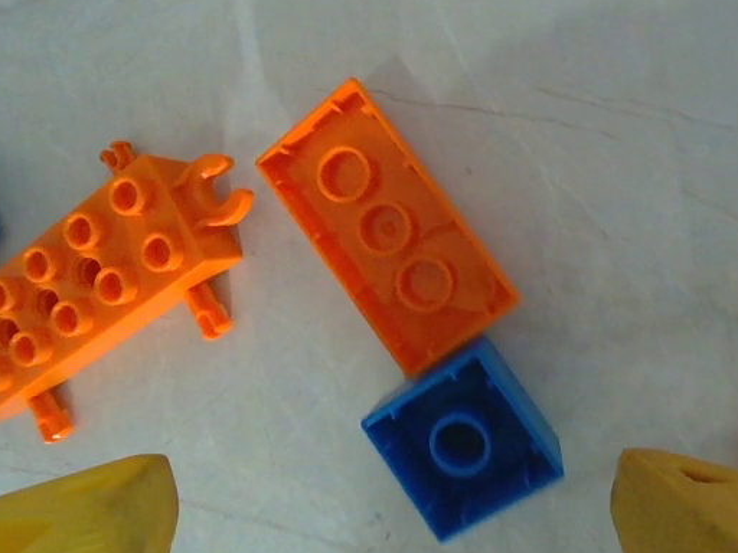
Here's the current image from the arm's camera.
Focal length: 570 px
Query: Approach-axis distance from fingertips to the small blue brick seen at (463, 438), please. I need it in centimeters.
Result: 2.8 cm more.
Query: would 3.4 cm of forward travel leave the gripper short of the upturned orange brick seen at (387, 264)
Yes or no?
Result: yes
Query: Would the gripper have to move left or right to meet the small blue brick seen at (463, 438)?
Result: That's right.
